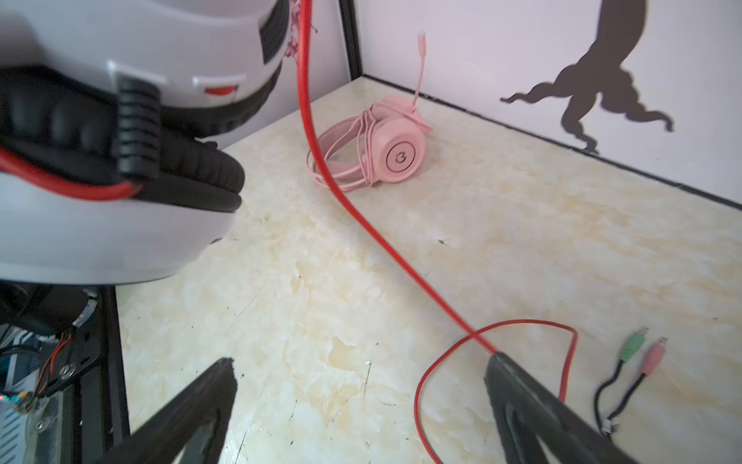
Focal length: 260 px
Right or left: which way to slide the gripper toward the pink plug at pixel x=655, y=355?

right

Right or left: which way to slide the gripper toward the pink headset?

right

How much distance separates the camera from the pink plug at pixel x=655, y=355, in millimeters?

249

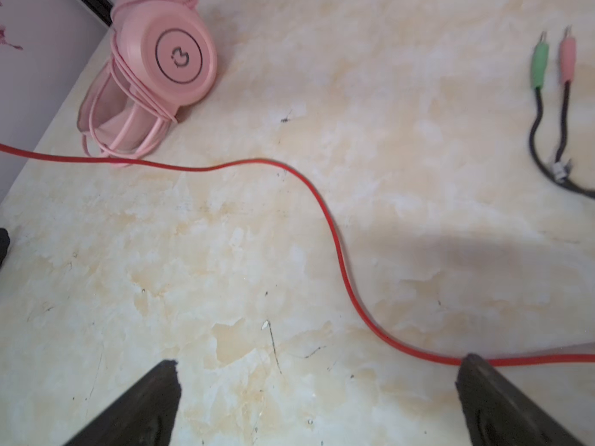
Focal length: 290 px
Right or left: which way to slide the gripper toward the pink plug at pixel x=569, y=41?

right

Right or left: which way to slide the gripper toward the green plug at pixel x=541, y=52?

right

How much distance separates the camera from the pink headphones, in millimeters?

310

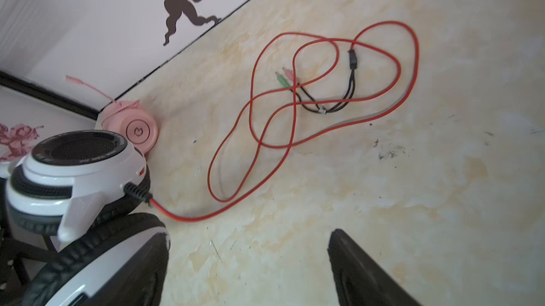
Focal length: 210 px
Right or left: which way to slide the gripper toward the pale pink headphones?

left

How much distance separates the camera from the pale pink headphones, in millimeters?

445

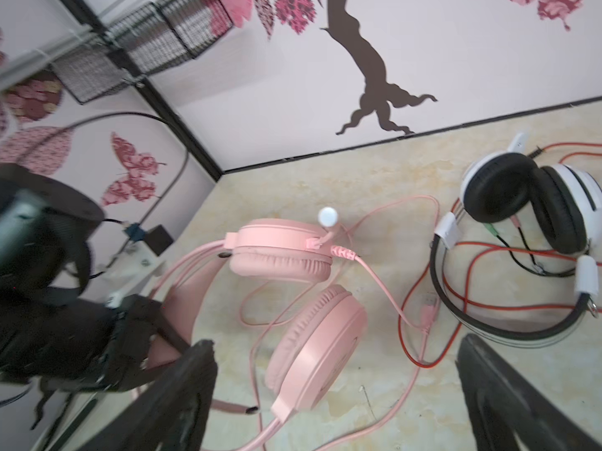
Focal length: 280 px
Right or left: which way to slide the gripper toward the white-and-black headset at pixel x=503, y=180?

right

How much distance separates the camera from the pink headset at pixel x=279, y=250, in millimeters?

247

